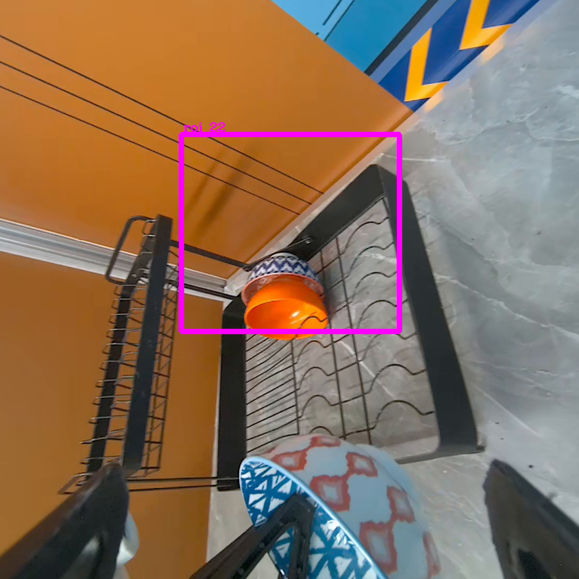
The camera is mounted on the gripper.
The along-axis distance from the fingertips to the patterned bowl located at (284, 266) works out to 36.7 cm.
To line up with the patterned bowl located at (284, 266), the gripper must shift left.
